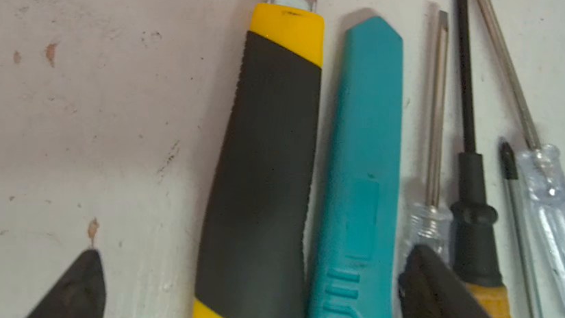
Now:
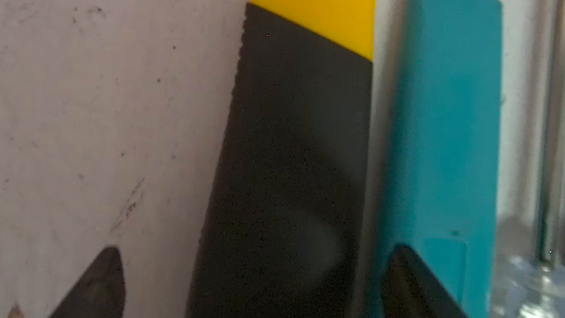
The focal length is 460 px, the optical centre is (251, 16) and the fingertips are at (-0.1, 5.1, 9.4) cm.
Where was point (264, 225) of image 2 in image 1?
[253, 165]
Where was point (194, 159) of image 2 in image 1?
[211, 129]
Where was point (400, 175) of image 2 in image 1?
[339, 143]
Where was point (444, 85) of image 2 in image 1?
[366, 90]
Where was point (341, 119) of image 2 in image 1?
[303, 108]
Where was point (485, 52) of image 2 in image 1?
[392, 70]
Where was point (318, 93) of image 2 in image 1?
[289, 89]
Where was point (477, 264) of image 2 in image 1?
[388, 199]
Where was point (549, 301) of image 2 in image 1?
[435, 225]
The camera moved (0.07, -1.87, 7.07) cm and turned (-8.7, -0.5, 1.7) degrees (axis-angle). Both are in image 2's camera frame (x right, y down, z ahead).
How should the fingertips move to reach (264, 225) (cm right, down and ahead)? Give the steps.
Match in image 1: (253, 165)
Lens distortion: small
Without the rotation = (253, 165) rotated by (8.7, 0.5, -1.7) degrees = (260, 91)
Parallax in y = 91 - 225 = -134 px
Pixels from centre = 91 - 16 = 75 px
Depth = (focal length * move down - pixels from centre * move ahead) / parallax = (460 * (-1.87) - 75 * 7.07) / (-134) = (-860.2 - 530.25) / (-134) = -1390.45 / (-134) = 10.4 cm
Right of the camera ~ 0.3 cm
Down from the camera ~ 4.4 cm
Offset = (right, down, depth) - fingertips = (0.3, 4.4, 10.4) - (-0.1, 5.1, 9.4) = (0.4, -0.7, 1.0) cm
If I closed now, would that point be between the fingertips? maybe
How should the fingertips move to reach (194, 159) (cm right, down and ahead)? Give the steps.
Match in image 1: (211, 129)
Lens distortion: small
Without the rotation = (211, 129) rotated by (8.7, 0.5, -1.7) degrees = (218, 58)
Parallax in y = 58 - 159 = -101 px
Pixels from centre = 58 - 16 = 42 px
Depth = (focal length * move down - pixels from centre * move ahead) / parallax = (460 * (-1.87) - 42 * 7.07) / (-101) = (-860.2 - 296.94) / (-101) = -1157.14 / (-101) = 11.5 cm
Right of the camera ~ -1.4 cm
Down from the camera ~ 3.3 cm
Offset = (right, down, depth) - fingertips = (-1.4, 3.3, 11.5) - (-0.1, 5.1, 9.4) = (-1.3, -1.8, 2.1) cm
If I closed now, would that point be between the fingertips? no
